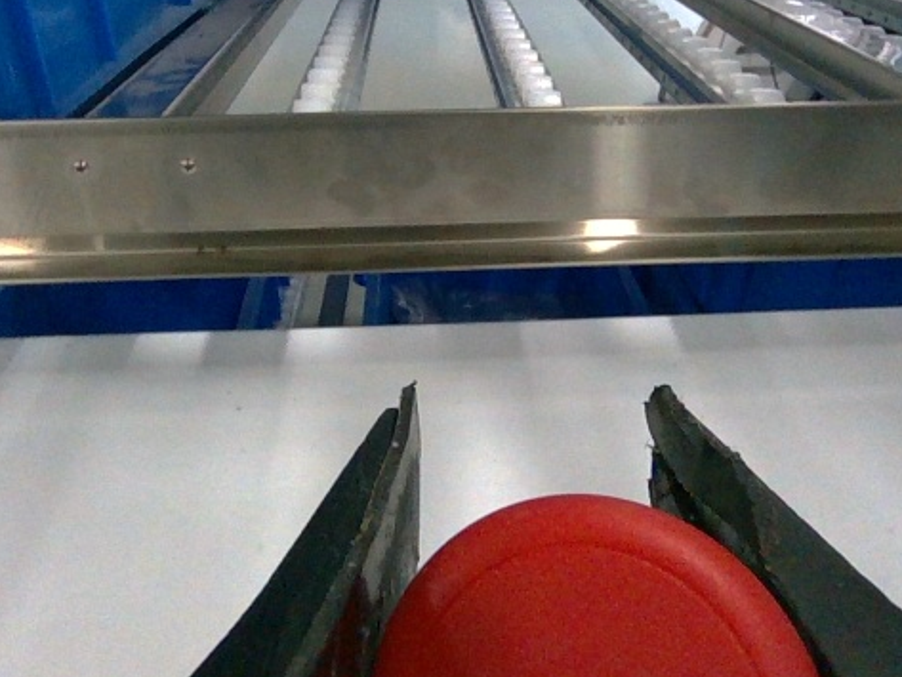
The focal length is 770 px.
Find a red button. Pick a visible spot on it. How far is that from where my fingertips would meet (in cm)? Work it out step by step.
Where the fingertips would meet: pixel (529, 439), depth ~ 10.0 cm
Red button: pixel (571, 599), depth ~ 6.4 cm
Ahead = object depth - fingertip depth = 6.4 - 10.0 = -3.6 cm
Right of the fingertips ~ 0.0 cm
Down from the fingertips ~ 0.5 cm
Straight-line distance = sqrt(ahead**2 + right**2 + down**2) = sqrt((-3.6)**2 + 0.0**2 + 0.5**2) = 3.6 cm
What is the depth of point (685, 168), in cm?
43.0
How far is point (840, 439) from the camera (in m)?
0.463
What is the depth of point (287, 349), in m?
0.520
